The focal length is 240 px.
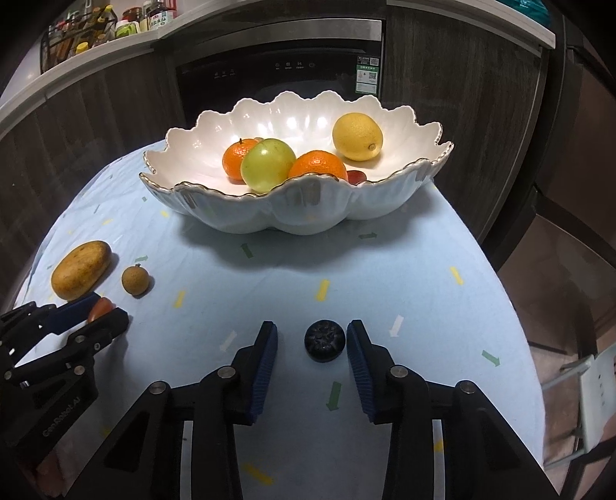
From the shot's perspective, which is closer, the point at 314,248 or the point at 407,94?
the point at 314,248

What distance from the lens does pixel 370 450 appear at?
8.4cm

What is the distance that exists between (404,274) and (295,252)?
76 mm

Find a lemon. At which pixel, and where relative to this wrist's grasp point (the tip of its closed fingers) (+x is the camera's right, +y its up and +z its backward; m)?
(357,137), offset (0.044, 0.163, -0.079)

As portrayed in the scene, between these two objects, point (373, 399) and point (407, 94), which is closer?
point (373, 399)

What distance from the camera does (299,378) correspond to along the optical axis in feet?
0.363

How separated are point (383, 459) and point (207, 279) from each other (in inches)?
6.03

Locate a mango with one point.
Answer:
(80,269)

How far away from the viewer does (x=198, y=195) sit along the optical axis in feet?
0.353

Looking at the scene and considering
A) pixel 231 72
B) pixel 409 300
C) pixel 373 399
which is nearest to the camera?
pixel 373 399

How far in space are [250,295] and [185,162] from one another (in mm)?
171

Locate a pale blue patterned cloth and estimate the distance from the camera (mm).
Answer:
(308,277), 152 mm

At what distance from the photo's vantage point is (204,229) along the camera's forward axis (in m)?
0.188

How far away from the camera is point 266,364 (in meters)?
0.090

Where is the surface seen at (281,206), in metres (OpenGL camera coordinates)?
(-0.015, 0.029, -0.113)

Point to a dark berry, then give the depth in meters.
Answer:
[324, 340], 0.113 meters

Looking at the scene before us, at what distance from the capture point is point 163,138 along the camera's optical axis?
0.567m

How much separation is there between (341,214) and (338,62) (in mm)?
436

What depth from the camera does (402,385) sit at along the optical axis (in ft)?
0.203

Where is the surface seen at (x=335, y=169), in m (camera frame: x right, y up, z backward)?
(0.016, 0.068, -0.158)

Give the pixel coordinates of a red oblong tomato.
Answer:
(100, 309)

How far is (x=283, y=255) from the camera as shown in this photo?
16.5 cm

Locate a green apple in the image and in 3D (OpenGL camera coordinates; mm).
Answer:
(267, 165), at (-35, 78, -171)
